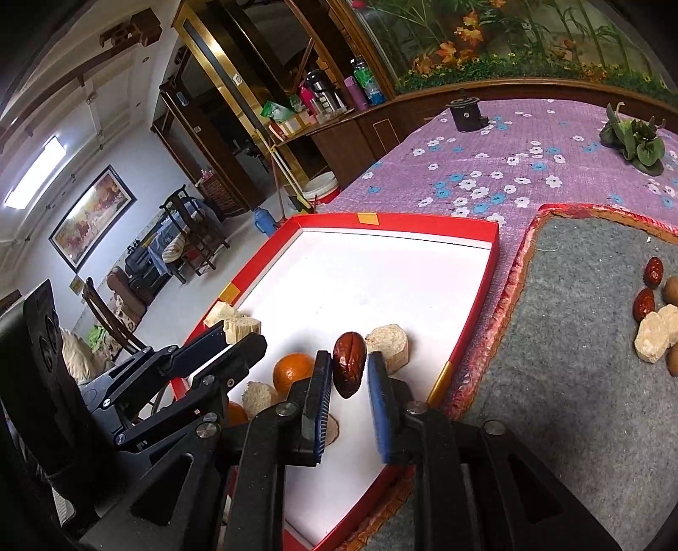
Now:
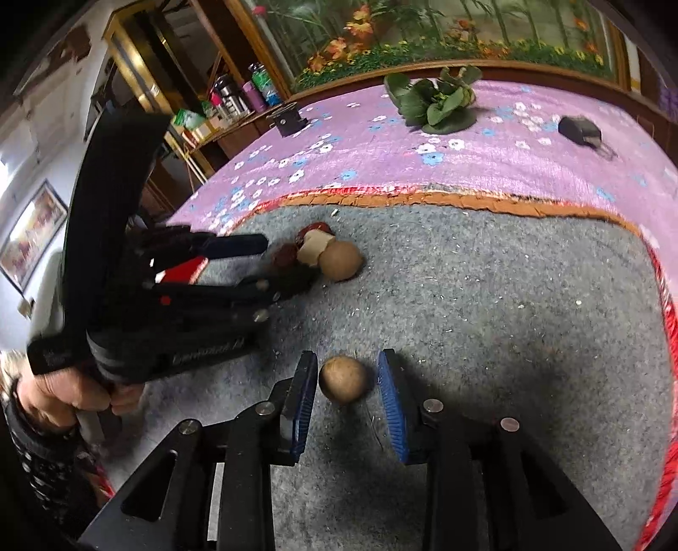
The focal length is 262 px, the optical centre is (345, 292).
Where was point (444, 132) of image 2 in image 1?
[652, 173]
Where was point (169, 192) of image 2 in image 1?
[243, 189]
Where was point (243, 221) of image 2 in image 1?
[539, 219]
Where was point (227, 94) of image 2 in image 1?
[320, 89]
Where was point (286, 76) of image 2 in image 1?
[390, 76]
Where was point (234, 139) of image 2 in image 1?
[332, 135]
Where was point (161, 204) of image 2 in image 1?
[233, 198]
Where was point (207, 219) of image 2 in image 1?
[430, 205]
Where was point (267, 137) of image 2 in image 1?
[434, 129]
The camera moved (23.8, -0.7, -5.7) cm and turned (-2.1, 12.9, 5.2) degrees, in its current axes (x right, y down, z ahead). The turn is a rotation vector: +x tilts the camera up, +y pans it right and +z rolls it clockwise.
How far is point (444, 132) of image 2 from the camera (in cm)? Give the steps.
In image 1: (652, 173)
Lens distortion: too large to triangulate
Estimated depth ≈ 25.3 cm
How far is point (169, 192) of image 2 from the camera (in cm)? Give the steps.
In image 1: (243, 189)
Lens distortion: too large to triangulate
Estimated depth ≈ 297.0 cm
